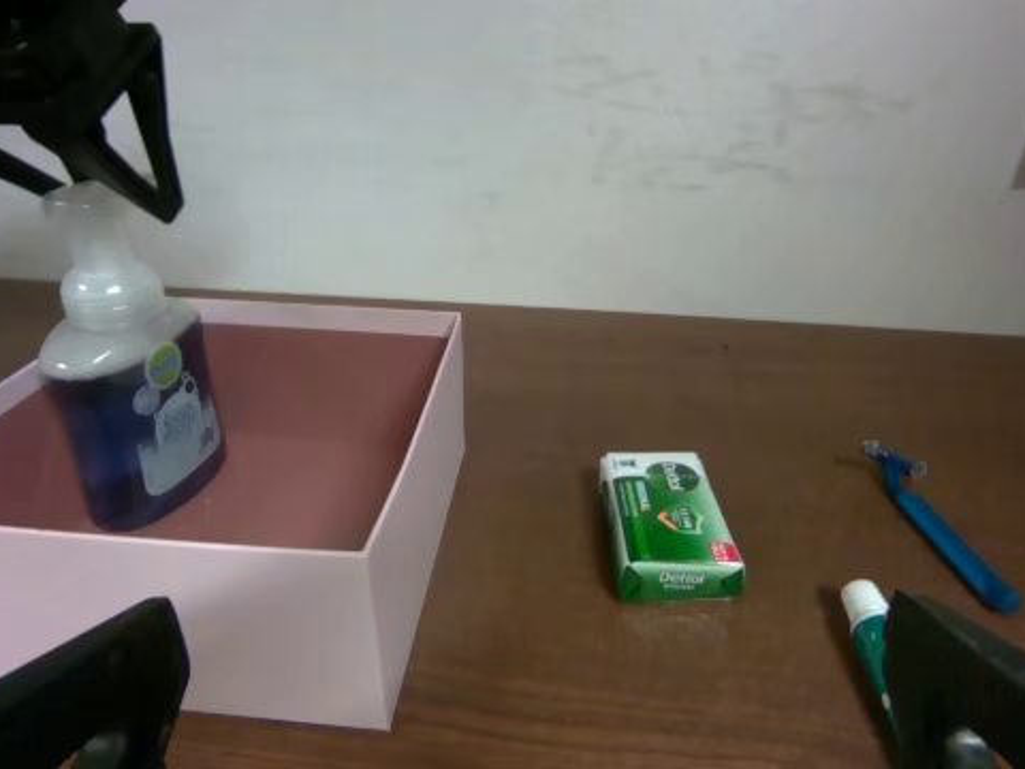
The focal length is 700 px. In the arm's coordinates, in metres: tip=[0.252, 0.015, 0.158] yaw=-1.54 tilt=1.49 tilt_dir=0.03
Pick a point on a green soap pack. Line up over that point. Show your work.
Green soap pack: pixel (677, 554)
Where the gripper would land: below the picture
Gap right in the picture ≈ 0.075 m
Gap up in the picture ≈ 0.173 m
Picture right, in the arm's axes = (cos(yaw), sin(yaw)) = (cos(-1.54), sin(-1.54)) = (0.031, -1.000)
Picture up, in the arm's axes = (-sin(yaw), cos(yaw)) = (1.000, 0.031)
Move = gap right × picture right + gap up × picture up = 0.075 × (0.031, -1.000) + 0.173 × (1.000, 0.031) = (0.175, -0.070) m
New position = tip + move = (0.252, 0.015) + (0.175, -0.070) = (0.427, -0.055) m
Distance to move = √(0.175² + (-0.070)²) = 0.188 m
Lined up before moving (within 0.02 m)? 0.188 ≥ 0.02, so no
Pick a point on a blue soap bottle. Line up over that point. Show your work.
Blue soap bottle: pixel (122, 353)
Where the gripper would land: below the picture
Gap right in the picture ≈ -0.182 m
Gap up in the picture ≈ 0.220 m
Picture right, in the arm's axes = (cos(yaw), sin(yaw)) = (cos(-1.54), sin(-1.54)) = (0.031, -1.000)
Picture up, in the arm's axes = (-sin(yaw), cos(yaw)) = (1.000, 0.031)
Move = gap right × picture right + gap up × picture up = -0.182 × (0.031, -1.000) + 0.220 × (1.000, 0.031) = (0.214, 0.189) m
New position = tip + move = (0.252, 0.015) + (0.214, 0.189) = (0.466, 0.204) m
Distance to move = √(0.214² + 0.189²) = 0.286 m
Lined up before moving (within 0.02 m)? 0.286 ≥ 0.02, so no
